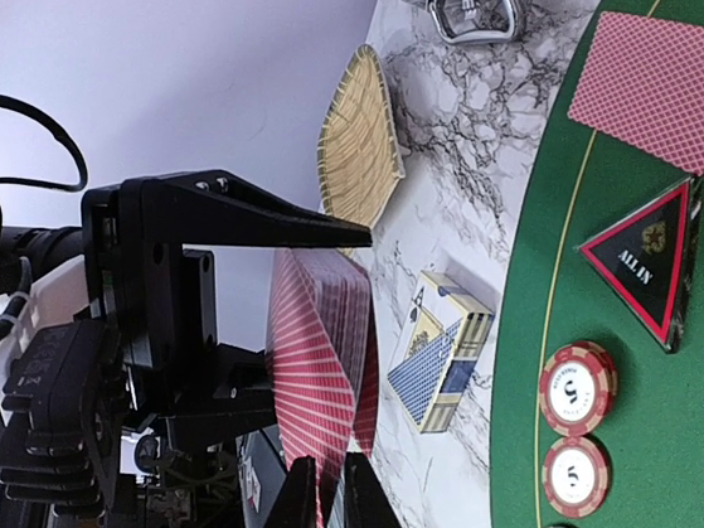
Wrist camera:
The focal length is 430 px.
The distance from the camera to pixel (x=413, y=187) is 14 inches.
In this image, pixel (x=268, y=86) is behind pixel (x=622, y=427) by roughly 15 inches.
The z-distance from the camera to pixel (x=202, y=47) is 19 inches.
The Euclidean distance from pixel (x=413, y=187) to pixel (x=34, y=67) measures 20 inches.
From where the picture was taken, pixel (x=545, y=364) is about 8 inches away.
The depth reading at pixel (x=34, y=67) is 17 inches.
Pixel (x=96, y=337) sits 4 inches from the camera.
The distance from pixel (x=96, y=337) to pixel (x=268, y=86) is 20 inches.
